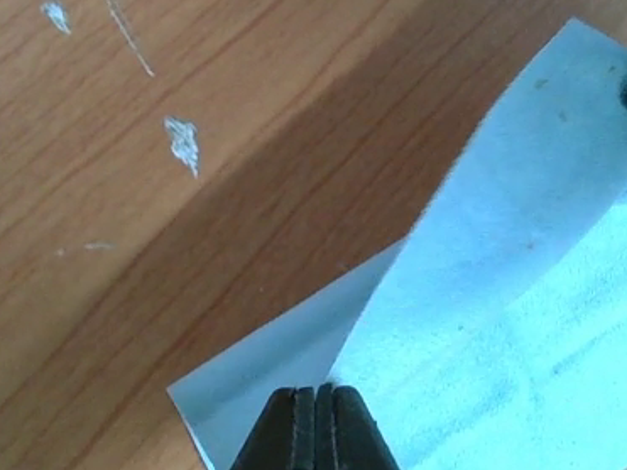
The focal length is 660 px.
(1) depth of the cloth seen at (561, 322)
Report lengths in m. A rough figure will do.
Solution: roughly 0.16 meters
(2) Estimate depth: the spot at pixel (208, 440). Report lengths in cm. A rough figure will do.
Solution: roughly 13 centimeters
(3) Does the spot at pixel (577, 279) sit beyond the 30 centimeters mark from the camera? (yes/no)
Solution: no
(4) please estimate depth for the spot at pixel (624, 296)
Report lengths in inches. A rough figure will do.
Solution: roughly 6 inches
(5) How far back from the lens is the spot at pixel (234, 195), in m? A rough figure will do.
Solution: roughly 0.14 meters
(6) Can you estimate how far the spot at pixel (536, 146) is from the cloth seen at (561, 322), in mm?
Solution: roughly 48 millimeters
